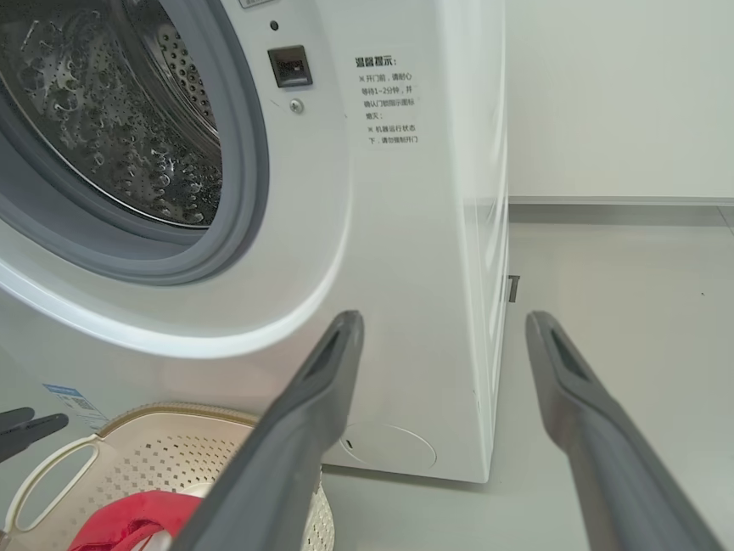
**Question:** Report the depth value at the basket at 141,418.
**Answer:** In camera coordinates, the basket at 141,418 has a depth of 50.0 cm.

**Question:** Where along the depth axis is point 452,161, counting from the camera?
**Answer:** Point 452,161 lies at roughly 24.6 cm from the camera.

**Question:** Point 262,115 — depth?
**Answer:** The depth of point 262,115 is 28.8 cm.

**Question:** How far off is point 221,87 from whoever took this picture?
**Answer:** Looking through the camera, point 221,87 is about 28.0 cm away.

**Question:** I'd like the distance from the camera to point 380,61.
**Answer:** Point 380,61 lies at roughly 22.8 cm from the camera.

